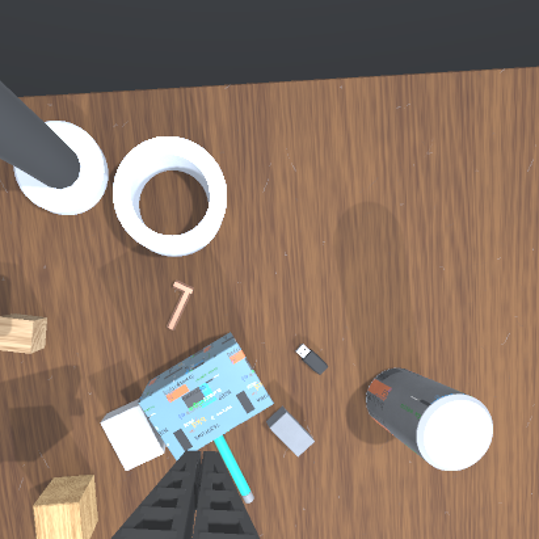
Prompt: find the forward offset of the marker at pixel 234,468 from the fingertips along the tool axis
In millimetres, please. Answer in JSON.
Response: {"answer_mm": 221}

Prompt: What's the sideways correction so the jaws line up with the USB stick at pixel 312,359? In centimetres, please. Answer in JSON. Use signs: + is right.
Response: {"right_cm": 9.8}

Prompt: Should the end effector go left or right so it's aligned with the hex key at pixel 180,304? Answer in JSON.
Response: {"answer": "left"}

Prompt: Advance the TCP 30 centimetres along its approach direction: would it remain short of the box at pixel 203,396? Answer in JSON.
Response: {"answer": false}

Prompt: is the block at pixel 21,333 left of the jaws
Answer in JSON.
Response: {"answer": true}

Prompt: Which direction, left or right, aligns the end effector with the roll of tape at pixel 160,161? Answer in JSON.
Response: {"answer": "left"}

